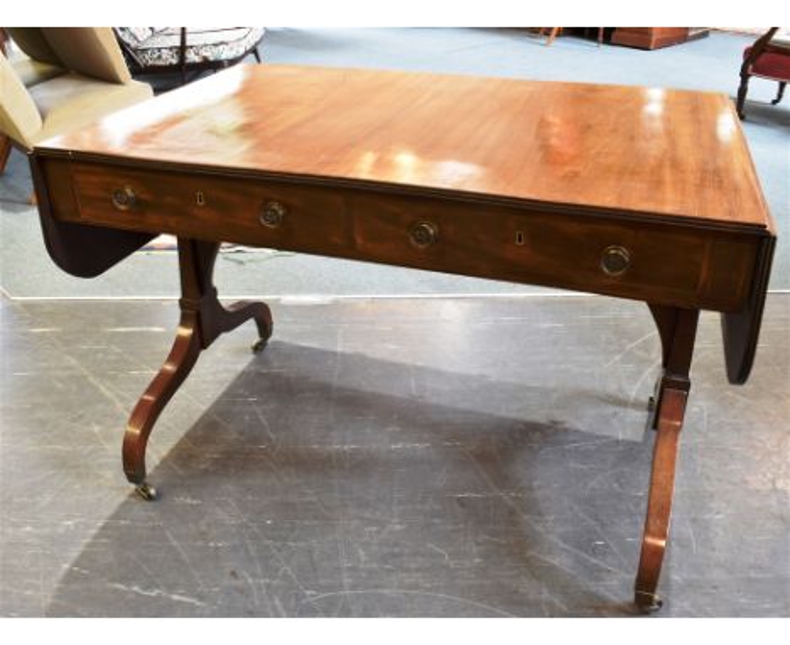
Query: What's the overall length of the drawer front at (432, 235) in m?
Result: About 0.90 metres
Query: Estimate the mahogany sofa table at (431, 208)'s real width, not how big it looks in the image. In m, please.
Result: About 1.03 metres
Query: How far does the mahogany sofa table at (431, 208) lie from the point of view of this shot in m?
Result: About 1.56 metres
